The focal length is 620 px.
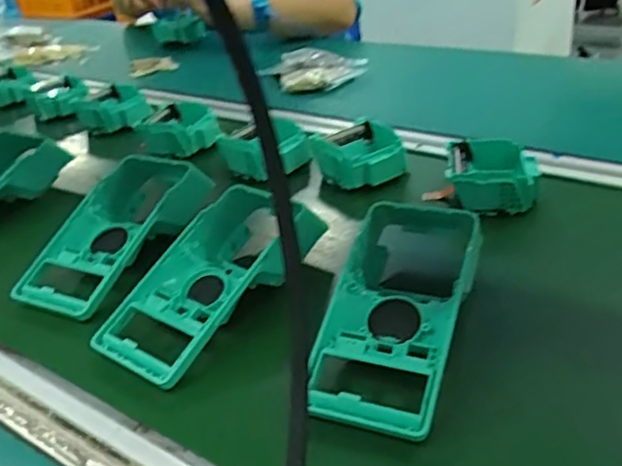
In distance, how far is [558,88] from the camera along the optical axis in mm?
869

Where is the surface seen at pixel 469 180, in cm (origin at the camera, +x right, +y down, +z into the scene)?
(13.3, -4.4, 52.1)

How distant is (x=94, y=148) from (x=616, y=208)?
605mm

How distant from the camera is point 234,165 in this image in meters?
0.667

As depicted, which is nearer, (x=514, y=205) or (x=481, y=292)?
(x=481, y=292)

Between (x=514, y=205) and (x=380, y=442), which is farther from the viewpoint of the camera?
(x=514, y=205)

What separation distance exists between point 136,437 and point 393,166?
1.131 ft

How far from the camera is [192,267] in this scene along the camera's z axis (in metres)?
0.477

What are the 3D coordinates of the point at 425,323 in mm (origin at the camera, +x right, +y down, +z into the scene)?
(73, 58, 399)

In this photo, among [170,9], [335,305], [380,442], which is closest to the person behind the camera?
[380,442]

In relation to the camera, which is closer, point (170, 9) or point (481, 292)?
point (481, 292)

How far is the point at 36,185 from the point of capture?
0.641 metres

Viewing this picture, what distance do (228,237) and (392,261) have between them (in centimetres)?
14.1

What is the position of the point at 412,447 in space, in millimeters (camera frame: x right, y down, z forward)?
(57, 120, 349)

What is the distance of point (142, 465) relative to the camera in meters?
0.350

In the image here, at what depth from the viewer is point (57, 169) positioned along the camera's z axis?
66.3cm

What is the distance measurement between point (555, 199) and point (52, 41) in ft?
3.299

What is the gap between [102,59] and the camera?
110.1 centimetres

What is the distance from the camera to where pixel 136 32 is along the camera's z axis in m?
1.241

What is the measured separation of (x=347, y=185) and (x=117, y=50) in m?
0.710

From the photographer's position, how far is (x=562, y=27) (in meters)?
1.648

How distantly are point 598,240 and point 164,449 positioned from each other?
0.365 metres

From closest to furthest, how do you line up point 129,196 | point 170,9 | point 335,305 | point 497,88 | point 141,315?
point 335,305 < point 141,315 < point 129,196 < point 497,88 < point 170,9
